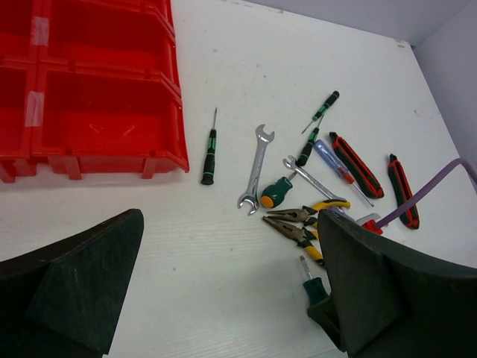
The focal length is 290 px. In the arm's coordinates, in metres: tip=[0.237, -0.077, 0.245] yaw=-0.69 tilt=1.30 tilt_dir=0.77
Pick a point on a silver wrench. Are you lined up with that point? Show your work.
Silver wrench: at (264, 138)
Where the gripper would land if lowered vertically: (161, 268)
Error right in the image ≈ 0.154 m
Error up in the image ≈ 0.225 m
Image right, in the arm's axes = (cos(yaw), sin(yaw)) = (cos(-0.69), sin(-0.69)) = (0.771, -0.637)
Image up, in the arm's axes = (-sin(yaw), cos(yaw)) = (0.637, 0.771)
Move = error right · image right + error up · image up = 0.154 · (0.771, -0.637) + 0.225 · (0.637, 0.771) = (0.262, 0.075) m
Target = tip + move = (0.237, -0.077) + (0.262, 0.075) = (0.499, -0.002) m
Distance to move = √(0.262² + 0.075²) = 0.273 m
Lined up (within 0.02 m)? 0.273 ≥ 0.02, so no
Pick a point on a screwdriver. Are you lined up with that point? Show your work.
Screwdriver: at (320, 147)
Where the gripper would land if lowered vertically: (161, 268)
Error right in the image ≈ 0.269 m
Error up in the image ≈ 0.229 m
Image right, in the arm's axes = (cos(yaw), sin(yaw)) = (cos(-0.69), sin(-0.69)) = (0.771, -0.637)
Image up, in the arm's axes = (-sin(yaw), cos(yaw)) = (0.637, 0.771)
Move = error right · image right + error up · image up = 0.269 · (0.771, -0.637) + 0.229 · (0.637, 0.771) = (0.353, 0.005) m
Target = tip + move = (0.237, -0.077) + (0.353, 0.005) = (0.590, -0.072) m
Distance to move = √(0.353² + 0.005²) = 0.353 m
Lined up (within 0.02 m)? 0.353 ≥ 0.02, so no
